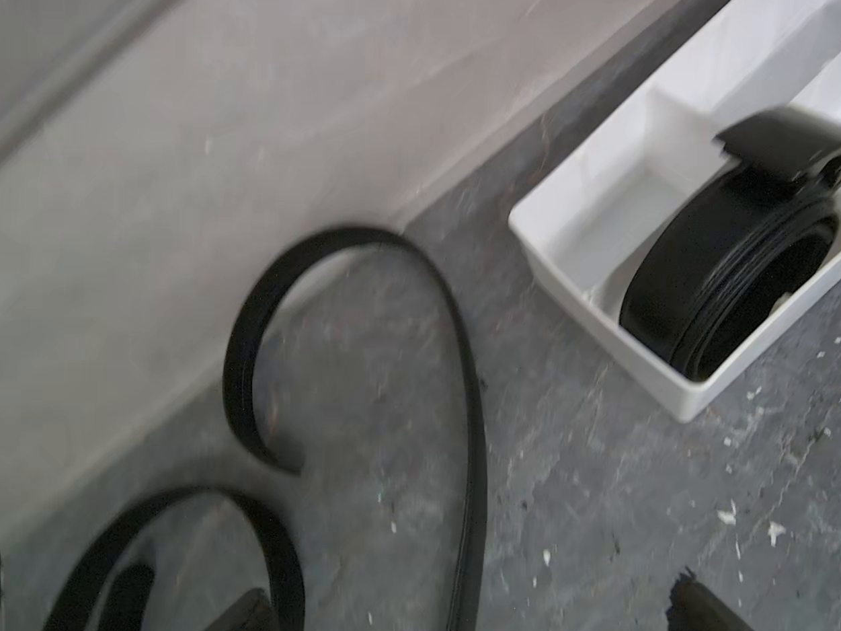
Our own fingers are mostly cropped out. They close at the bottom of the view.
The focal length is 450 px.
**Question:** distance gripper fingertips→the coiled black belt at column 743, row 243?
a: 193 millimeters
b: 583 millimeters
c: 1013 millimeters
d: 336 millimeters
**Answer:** a: 193 millimeters

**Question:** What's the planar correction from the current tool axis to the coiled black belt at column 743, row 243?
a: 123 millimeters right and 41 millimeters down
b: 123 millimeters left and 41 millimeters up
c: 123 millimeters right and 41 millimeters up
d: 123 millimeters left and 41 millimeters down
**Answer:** c: 123 millimeters right and 41 millimeters up

